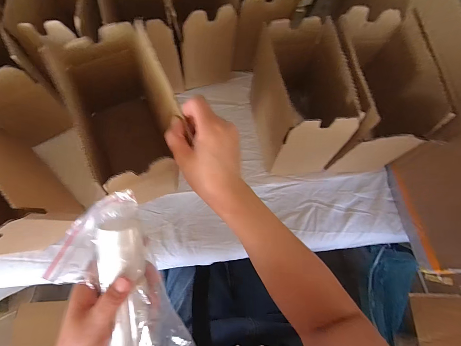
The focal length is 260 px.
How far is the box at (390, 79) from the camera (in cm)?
42.0
